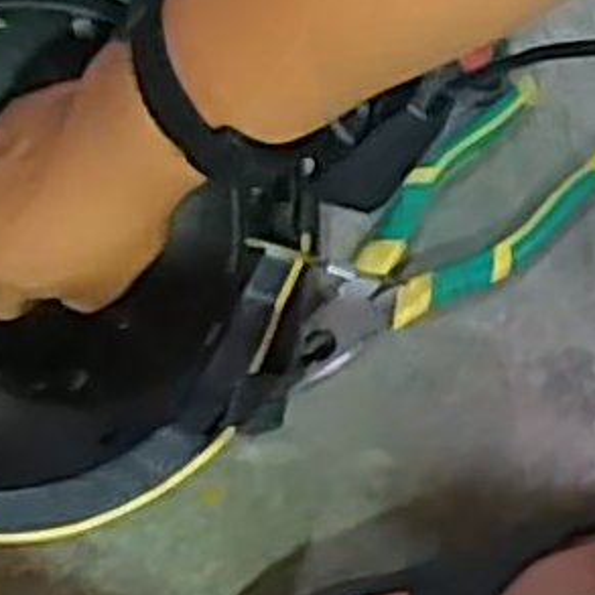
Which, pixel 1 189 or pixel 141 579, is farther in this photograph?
pixel 141 579

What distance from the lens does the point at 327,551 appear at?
2.038ft

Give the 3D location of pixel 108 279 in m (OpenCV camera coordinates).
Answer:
(-0.075, -0.007, 0.531)

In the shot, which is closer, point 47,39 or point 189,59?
point 189,59

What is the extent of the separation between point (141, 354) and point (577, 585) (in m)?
0.22

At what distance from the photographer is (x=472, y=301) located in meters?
0.65

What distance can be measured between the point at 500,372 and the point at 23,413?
0.753 ft

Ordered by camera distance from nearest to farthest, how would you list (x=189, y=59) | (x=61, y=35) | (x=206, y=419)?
(x=189, y=59) → (x=206, y=419) → (x=61, y=35)

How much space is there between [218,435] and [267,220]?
0.341ft

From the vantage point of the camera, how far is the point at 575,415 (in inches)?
25.40

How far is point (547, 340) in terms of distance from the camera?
0.65 meters

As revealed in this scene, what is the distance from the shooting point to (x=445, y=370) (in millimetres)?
650

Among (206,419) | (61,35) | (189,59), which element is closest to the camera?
(189,59)

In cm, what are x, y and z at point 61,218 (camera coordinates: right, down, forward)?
(-8.8, -3.0, 50.0)

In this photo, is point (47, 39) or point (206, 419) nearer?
point (206, 419)

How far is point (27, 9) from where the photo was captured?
0.59m

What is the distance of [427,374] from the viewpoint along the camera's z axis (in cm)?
64.9

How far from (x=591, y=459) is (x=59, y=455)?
254 millimetres

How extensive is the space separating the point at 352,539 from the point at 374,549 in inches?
0.45

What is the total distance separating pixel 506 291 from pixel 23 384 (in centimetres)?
23.6

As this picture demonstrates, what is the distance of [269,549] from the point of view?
0.62 metres

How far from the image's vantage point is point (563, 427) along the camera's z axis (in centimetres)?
64.4

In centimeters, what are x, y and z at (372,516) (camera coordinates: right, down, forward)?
(3.5, 10.4, 62.9)
